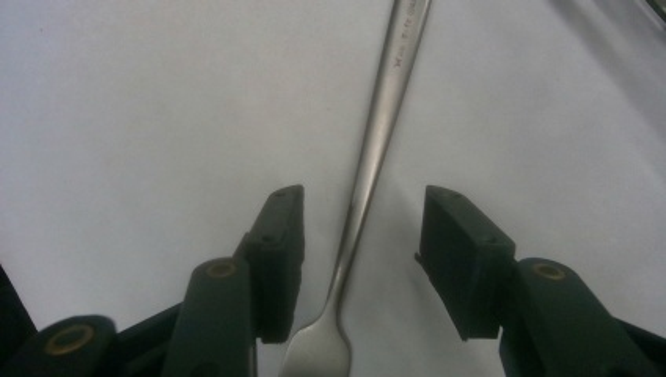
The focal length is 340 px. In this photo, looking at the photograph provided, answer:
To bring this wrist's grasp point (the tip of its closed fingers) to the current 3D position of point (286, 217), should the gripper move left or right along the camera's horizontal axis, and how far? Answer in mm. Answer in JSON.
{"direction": "left", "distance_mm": 20}

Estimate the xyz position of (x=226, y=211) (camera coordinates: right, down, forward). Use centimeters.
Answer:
(-4.0, 0.9, 12.8)

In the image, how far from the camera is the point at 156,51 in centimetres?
13.4

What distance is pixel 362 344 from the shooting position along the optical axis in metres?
0.122

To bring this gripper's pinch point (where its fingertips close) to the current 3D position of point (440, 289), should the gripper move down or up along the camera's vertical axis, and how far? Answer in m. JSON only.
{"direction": "down", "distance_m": 0.019}

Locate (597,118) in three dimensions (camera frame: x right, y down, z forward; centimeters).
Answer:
(9.5, -2.5, 12.2)

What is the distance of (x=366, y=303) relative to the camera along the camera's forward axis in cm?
12.3

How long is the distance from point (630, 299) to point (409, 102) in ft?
0.338

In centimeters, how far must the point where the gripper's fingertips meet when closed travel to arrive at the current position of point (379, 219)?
1.5

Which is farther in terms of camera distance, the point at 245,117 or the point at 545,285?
the point at 245,117

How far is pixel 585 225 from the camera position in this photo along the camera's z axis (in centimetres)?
12.0

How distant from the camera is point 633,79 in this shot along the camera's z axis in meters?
0.122

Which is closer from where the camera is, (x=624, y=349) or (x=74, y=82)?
(x=624, y=349)

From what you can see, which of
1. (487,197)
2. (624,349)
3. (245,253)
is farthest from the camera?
(487,197)

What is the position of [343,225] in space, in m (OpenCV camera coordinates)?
(0.004, 0.014, 0.125)

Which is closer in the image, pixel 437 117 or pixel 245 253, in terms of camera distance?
pixel 245 253

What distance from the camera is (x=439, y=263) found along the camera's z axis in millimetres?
87

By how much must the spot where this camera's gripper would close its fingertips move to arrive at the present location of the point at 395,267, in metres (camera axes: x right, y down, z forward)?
(0.014, 0.022, 0.011)

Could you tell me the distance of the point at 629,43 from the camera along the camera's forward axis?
0.122 metres

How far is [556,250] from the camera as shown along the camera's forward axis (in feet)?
0.394

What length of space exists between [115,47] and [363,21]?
0.099m

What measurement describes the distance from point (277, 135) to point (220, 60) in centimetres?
3.7

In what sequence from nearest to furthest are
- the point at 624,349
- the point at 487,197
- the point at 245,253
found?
the point at 624,349 → the point at 245,253 → the point at 487,197

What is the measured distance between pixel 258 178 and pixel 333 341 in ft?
0.214

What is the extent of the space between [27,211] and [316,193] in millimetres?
114

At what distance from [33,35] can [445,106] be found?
16.6 cm

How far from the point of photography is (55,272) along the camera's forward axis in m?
0.131
